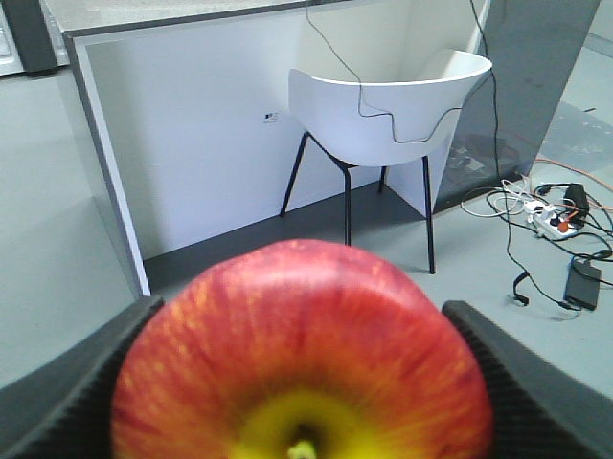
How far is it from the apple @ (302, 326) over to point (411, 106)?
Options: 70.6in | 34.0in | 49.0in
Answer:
49.0in
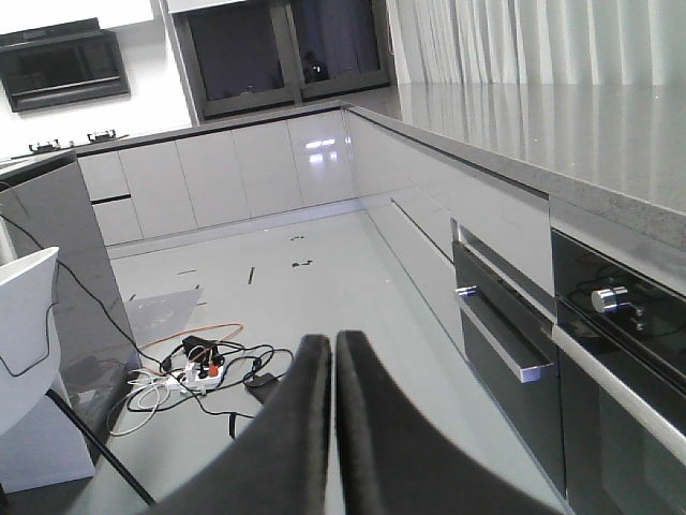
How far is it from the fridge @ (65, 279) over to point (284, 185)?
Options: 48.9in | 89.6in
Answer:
89.6in
